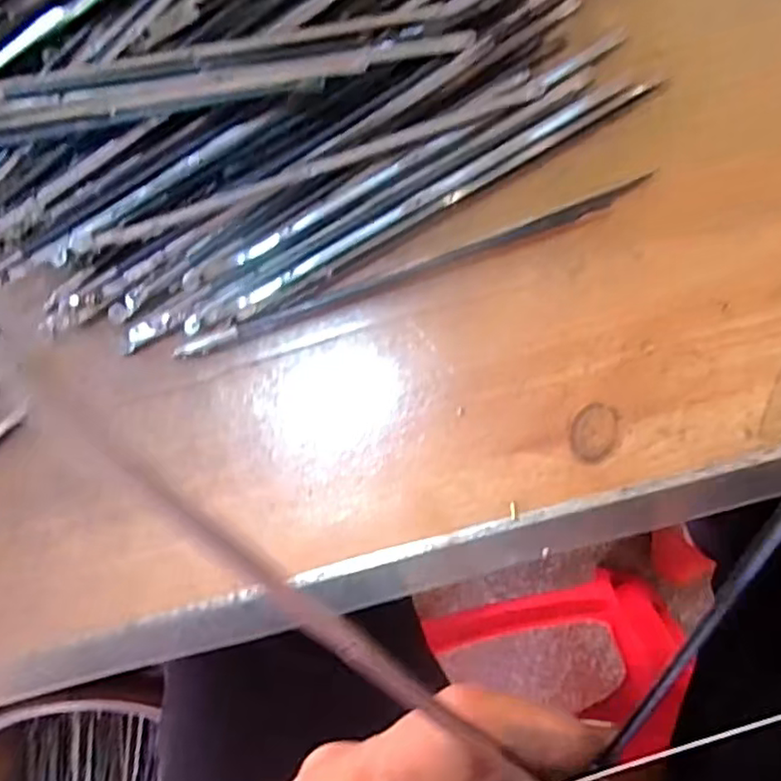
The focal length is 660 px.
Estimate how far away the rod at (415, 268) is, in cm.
24.5
